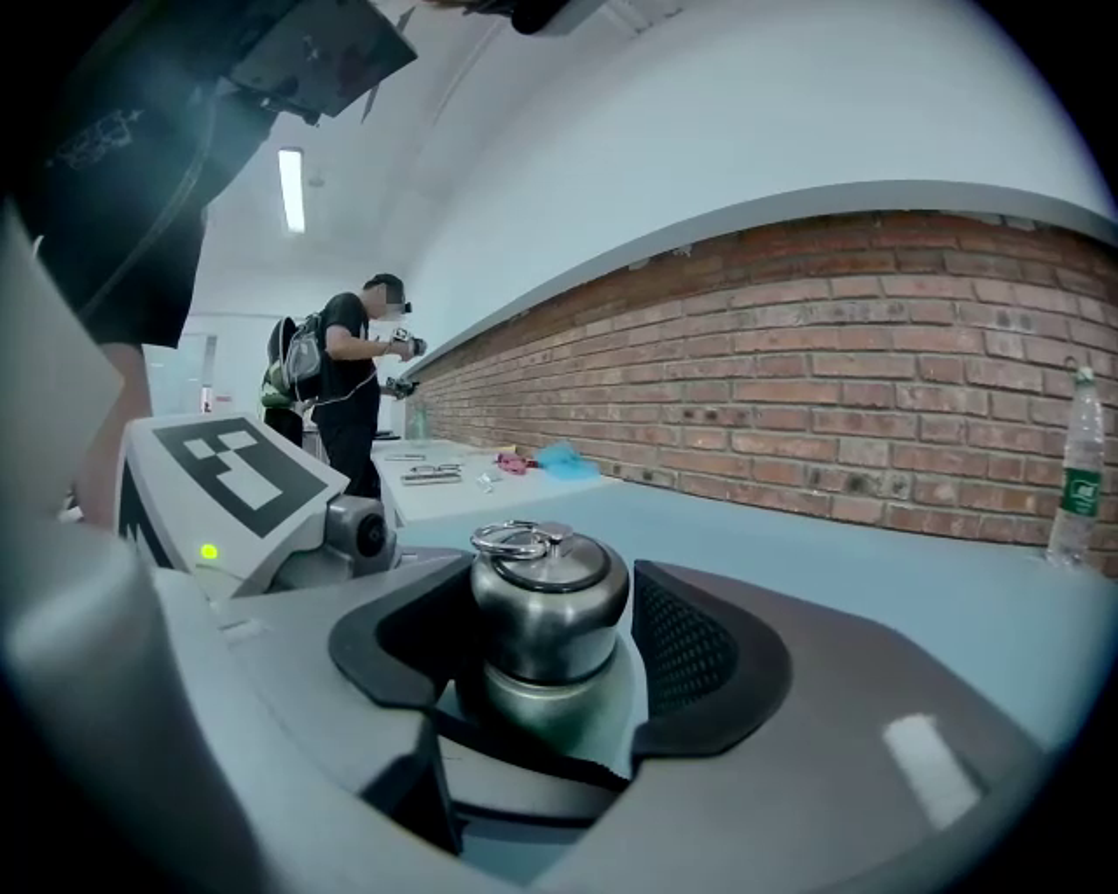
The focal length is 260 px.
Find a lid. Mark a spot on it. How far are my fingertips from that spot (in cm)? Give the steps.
Where the fingertips would meet: pixel (538, 568), depth ≈ 10.7 cm
Lid: pixel (545, 557), depth ≈ 7.7 cm
Ahead = object depth - fingertip depth = 7.7 - 10.7 = -3.0 cm
Right of the fingertips ≈ 0.4 cm
Down from the fingertips ≈ -1.8 cm
Distance = √(ahead² + right² + down²) = √((-3.0)² + 0.4² + (-1.8)²) = 3.5 cm
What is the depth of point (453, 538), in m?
0.36
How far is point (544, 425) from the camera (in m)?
1.04
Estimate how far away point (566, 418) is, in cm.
94.4
